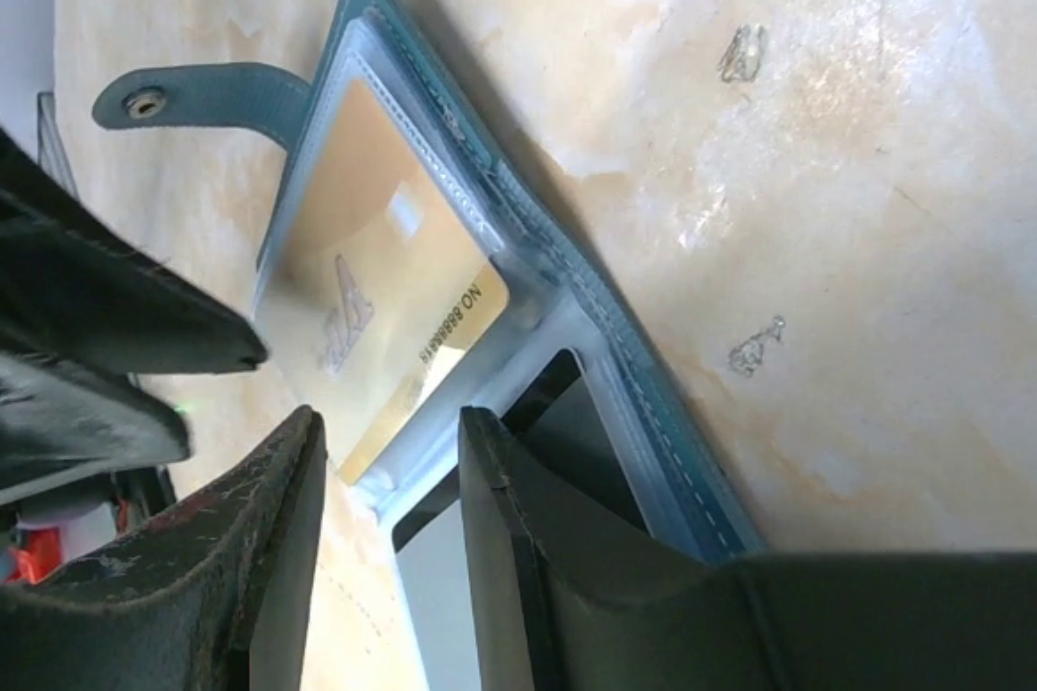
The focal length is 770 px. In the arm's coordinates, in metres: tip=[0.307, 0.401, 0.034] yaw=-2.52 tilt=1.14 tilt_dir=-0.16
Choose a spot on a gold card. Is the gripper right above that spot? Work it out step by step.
Gold card: pixel (385, 294)
Going straight down, the gripper lands at: (432, 412)
Offset right in the picture ~ -0.011 m
Offset up in the picture ~ 0.022 m
Picture right, in the arm's axes = (cos(yaw), sin(yaw)) = (cos(-2.52), sin(-2.52)) = (-0.813, -0.582)
Picture up, in the arm's axes = (-sin(yaw), cos(yaw)) = (0.582, -0.813)
Move = offset right * picture right + offset up * picture up = -0.011 * (-0.813, -0.582) + 0.022 * (0.582, -0.813) = (0.022, -0.011) m
New position = tip + move = (0.307, 0.401) + (0.022, -0.011) = (0.329, 0.390) m
Distance to move = sqrt(0.022**2 + (-0.011)**2) = 0.025 m
Lined up (within 0.02 m)? 0.025 >= 0.02, so no
